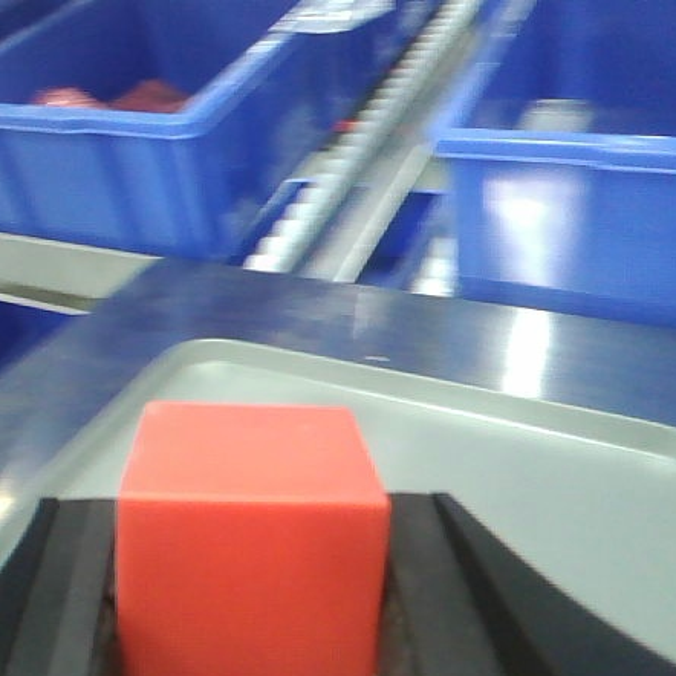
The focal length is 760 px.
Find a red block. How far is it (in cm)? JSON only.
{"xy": [251, 559], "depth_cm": 9.6}
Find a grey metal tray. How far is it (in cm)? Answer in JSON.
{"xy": [549, 476], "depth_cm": 42.3}
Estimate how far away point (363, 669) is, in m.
0.10
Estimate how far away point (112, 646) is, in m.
0.10
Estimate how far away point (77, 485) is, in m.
0.47
